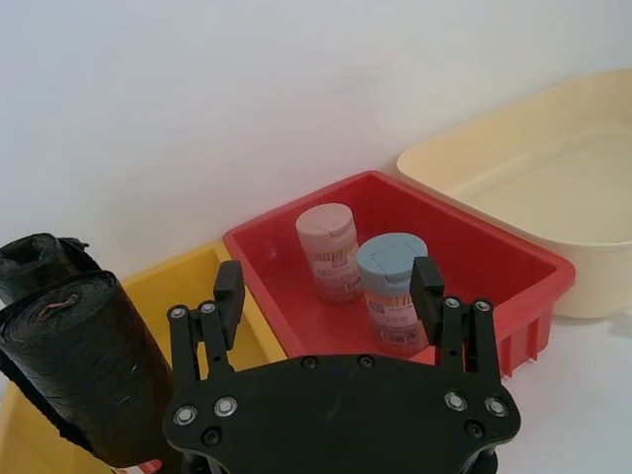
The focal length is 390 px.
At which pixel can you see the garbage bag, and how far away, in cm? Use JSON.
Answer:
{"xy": [84, 365], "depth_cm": 15.9}

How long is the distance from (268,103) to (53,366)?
289mm

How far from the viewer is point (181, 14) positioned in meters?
0.316

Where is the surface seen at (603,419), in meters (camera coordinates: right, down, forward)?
(0.177, 0.113, 0.238)

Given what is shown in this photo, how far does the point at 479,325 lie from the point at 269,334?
153 millimetres

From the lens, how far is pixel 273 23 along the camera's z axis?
13.88 inches

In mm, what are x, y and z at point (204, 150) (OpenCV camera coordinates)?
(-102, -79, 360)

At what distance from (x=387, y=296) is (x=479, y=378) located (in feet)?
0.534

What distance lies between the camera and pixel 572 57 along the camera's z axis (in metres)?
0.552

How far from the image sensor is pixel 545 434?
0.788 ft

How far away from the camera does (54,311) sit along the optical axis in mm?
162

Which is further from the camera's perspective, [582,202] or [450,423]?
[582,202]

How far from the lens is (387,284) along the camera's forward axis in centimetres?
26.6

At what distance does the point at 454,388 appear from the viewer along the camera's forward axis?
10.6 cm

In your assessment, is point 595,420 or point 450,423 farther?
point 595,420

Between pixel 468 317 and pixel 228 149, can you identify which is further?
pixel 228 149

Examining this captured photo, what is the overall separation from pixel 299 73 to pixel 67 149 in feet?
0.702

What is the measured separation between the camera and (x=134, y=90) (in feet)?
1.042
